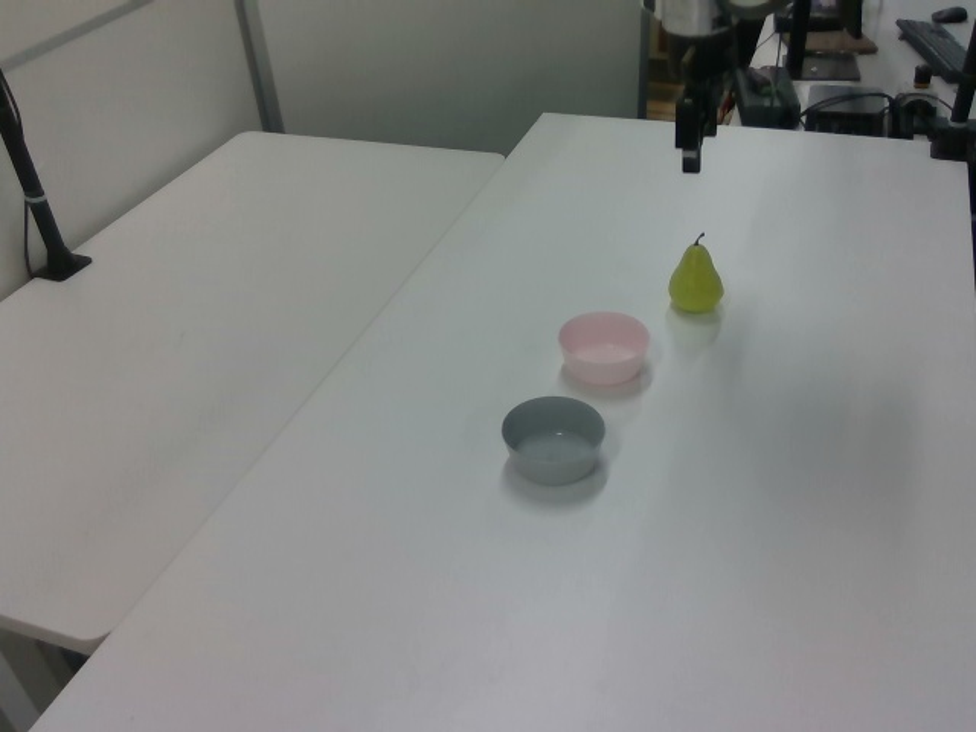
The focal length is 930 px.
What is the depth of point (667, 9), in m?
1.035
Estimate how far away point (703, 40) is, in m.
1.060
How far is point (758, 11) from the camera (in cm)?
90.5
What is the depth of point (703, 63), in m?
1.058
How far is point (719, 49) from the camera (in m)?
1.052
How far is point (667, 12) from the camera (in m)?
1.037
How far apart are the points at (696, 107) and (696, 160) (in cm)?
8.2
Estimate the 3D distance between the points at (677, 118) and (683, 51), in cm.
7.4
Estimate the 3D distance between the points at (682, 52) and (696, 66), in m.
0.022
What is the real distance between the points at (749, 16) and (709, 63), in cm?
14.1
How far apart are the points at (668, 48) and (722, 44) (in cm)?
6.1
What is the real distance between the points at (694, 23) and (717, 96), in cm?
13.5
